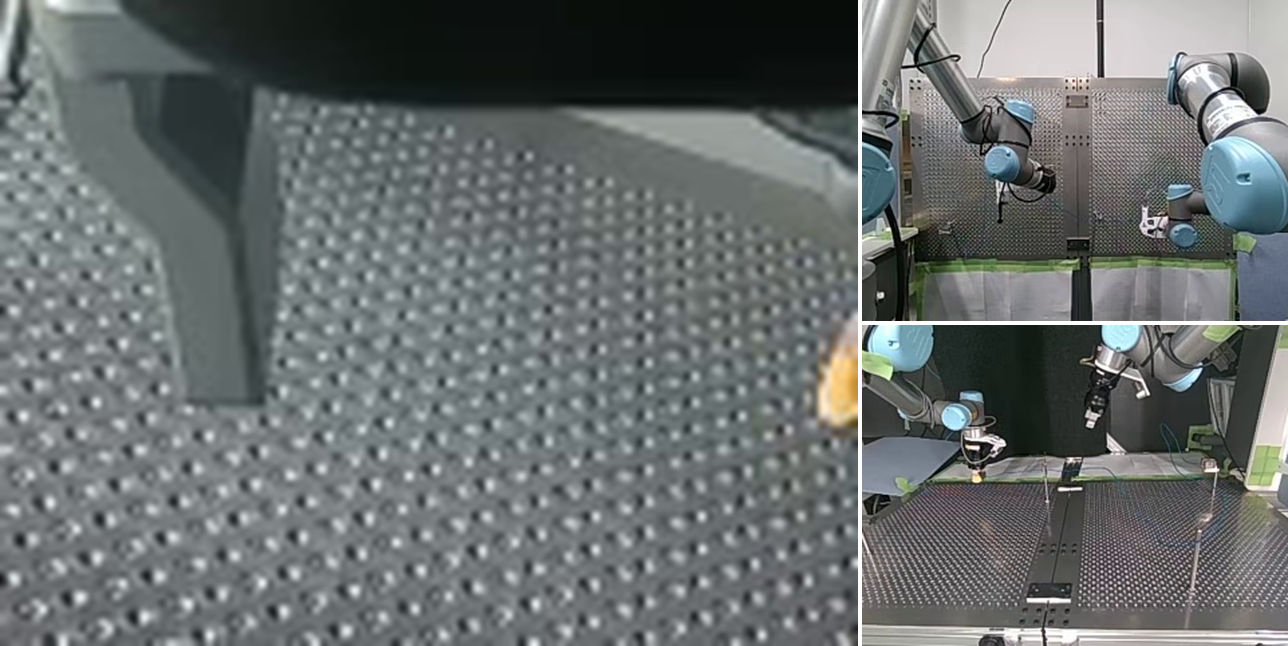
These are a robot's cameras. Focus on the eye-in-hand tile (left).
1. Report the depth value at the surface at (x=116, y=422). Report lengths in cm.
68.9 cm
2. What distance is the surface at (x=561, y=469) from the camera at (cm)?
74.1 cm
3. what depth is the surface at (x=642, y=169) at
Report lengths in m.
0.988 m
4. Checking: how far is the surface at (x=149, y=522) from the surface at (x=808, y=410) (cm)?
30.9 cm
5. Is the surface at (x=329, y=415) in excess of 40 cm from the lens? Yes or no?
yes
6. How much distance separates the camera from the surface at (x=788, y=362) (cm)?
86.2 cm
